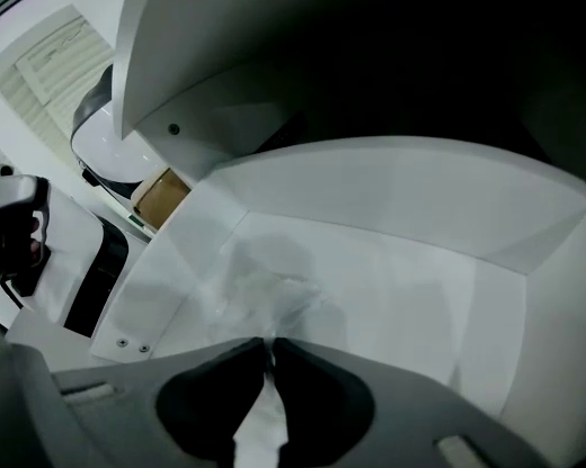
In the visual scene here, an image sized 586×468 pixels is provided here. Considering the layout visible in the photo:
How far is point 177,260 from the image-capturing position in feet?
0.620

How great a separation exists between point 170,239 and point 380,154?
0.755 feet

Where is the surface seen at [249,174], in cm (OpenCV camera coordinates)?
(-4.6, -6.5, 17.7)

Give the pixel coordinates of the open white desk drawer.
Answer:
(427, 294)

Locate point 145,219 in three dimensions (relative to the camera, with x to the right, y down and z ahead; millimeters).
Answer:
(-282, -35, 260)

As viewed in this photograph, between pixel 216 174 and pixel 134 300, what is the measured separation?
0.197 m

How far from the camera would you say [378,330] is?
101 millimetres

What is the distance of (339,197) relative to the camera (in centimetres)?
14.0

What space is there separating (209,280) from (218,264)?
25mm

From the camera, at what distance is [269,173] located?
160 mm

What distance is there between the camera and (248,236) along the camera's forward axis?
21.7 centimetres

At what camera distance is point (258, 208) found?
226 mm

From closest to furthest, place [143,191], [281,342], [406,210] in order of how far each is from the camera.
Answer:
[281,342] → [406,210] → [143,191]

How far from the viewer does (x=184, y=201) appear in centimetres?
19.4

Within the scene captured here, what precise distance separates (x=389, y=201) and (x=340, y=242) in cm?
5.6

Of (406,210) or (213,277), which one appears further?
(213,277)

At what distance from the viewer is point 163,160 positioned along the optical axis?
0.587 feet

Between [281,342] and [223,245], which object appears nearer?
[281,342]
